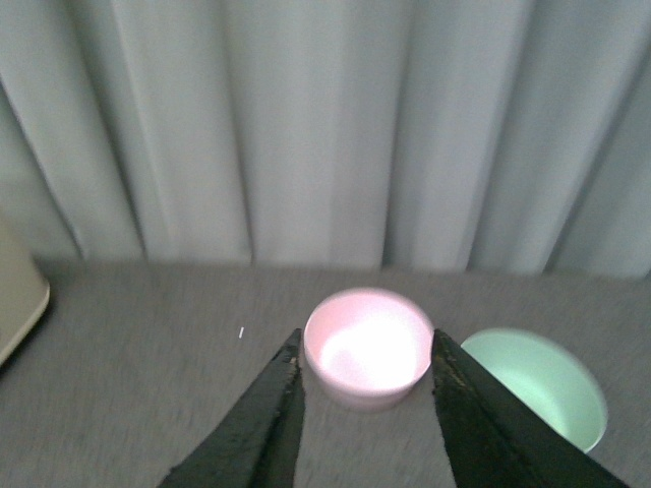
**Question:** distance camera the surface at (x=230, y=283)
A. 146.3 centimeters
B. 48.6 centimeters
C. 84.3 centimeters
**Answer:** B

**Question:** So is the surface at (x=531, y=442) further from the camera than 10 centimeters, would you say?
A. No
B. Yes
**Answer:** A

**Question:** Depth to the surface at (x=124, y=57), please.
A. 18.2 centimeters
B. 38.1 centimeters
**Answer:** B

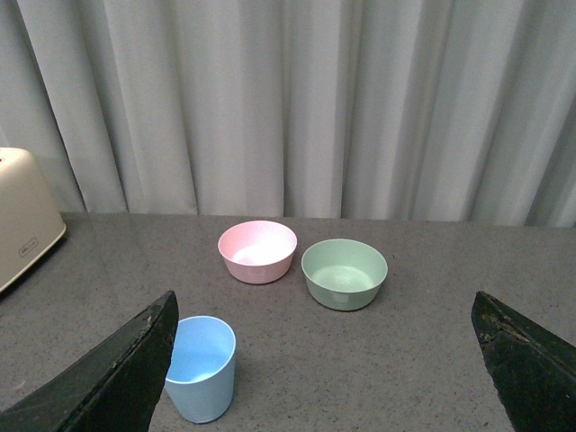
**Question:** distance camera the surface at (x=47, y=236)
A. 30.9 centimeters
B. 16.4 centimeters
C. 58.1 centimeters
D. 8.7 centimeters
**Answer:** C

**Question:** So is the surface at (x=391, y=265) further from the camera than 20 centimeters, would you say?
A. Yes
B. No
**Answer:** A

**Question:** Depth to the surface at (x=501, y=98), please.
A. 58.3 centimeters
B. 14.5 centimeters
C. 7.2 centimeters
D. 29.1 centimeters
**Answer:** A

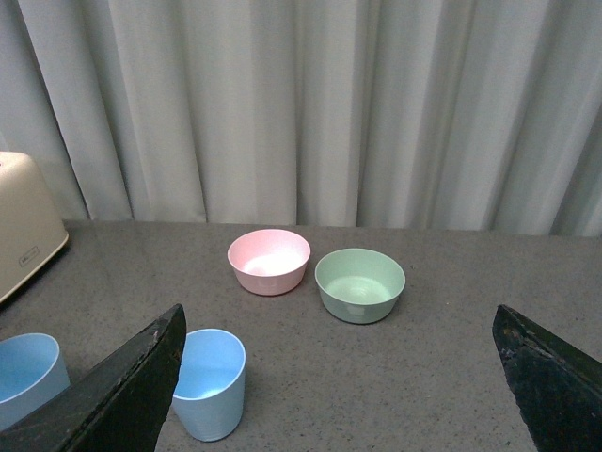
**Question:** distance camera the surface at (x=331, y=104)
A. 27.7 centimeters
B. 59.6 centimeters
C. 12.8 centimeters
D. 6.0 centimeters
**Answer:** B

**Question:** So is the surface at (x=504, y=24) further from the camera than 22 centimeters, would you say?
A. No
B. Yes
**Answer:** B

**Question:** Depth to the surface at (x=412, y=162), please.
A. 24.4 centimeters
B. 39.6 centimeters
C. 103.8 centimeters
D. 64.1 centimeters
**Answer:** D

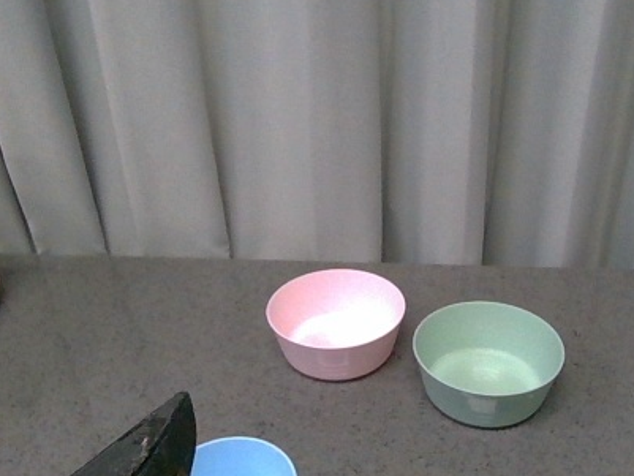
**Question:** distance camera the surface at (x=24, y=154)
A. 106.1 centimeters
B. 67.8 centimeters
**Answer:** B

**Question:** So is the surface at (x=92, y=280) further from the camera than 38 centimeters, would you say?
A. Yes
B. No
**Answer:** A

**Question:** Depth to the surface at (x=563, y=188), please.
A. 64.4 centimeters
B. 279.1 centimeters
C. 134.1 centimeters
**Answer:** A

